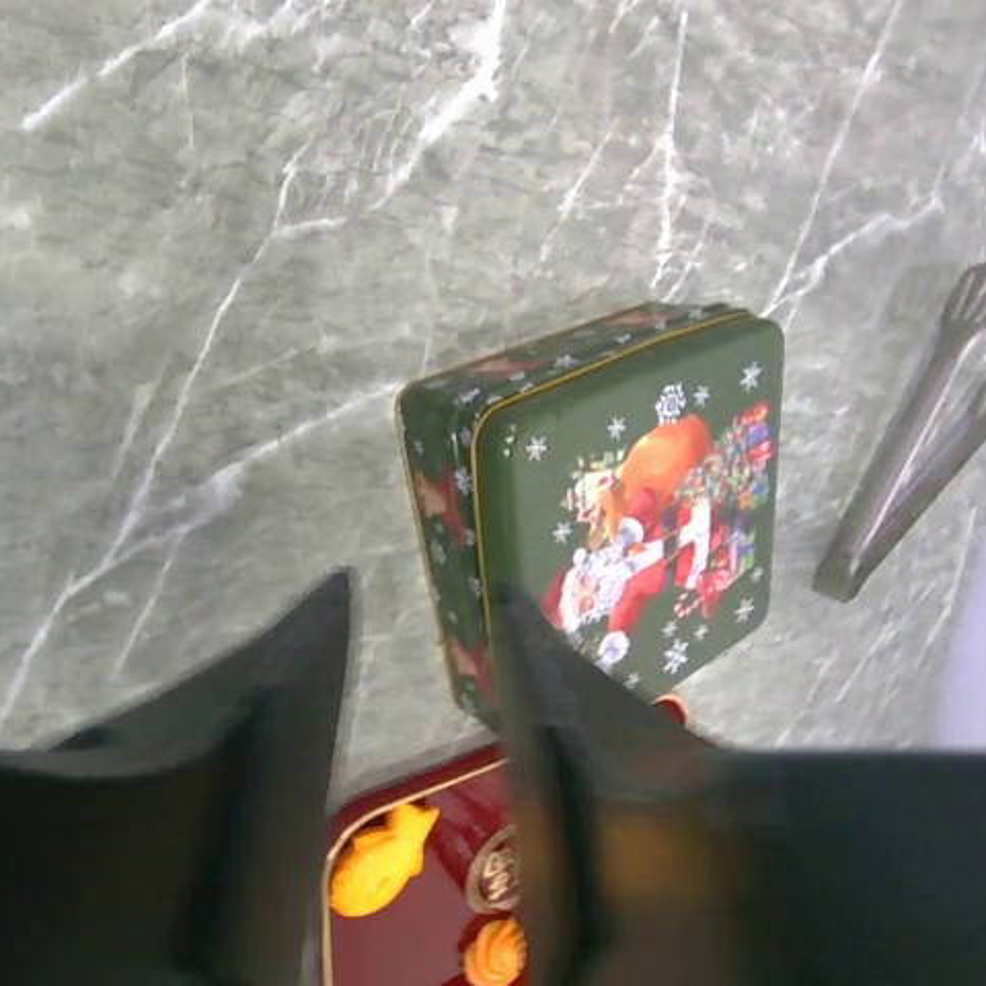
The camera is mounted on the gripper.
1. Roughly how long would you say the fish cookie is in mm? Just the number.
62
2. What's the camera depth reading for the tin in mm? Just the number.
331
3. What's the distance to the fish cookie from the camera position in mm? Just the number.
365
